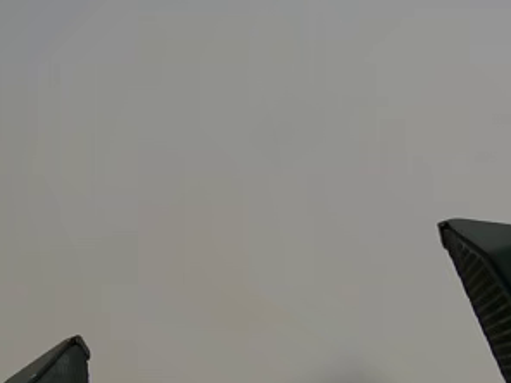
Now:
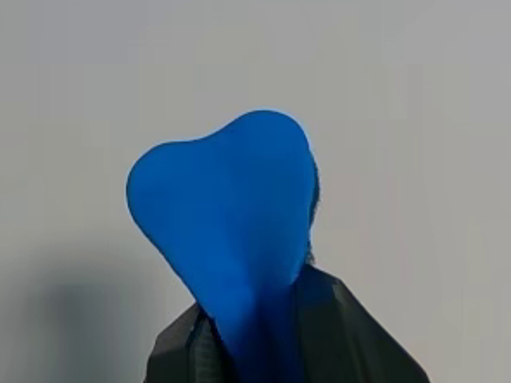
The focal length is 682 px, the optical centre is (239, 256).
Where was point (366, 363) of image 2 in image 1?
on the gripper
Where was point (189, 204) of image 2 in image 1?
out of view
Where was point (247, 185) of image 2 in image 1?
out of view
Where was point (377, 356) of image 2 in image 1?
on the gripper
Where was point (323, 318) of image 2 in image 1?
on the gripper
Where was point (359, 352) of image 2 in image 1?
on the gripper
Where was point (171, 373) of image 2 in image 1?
on the gripper
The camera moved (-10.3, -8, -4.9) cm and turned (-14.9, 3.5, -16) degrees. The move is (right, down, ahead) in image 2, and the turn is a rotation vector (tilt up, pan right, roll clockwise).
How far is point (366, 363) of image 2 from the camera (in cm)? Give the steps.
In image 1: it moves with the camera, so can't triangulate
Depth by eye ≈ 9.5 cm
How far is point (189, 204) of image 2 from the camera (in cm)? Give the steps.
In image 1: out of view, so can't triangulate
Depth by eye ≈ 11.6 cm
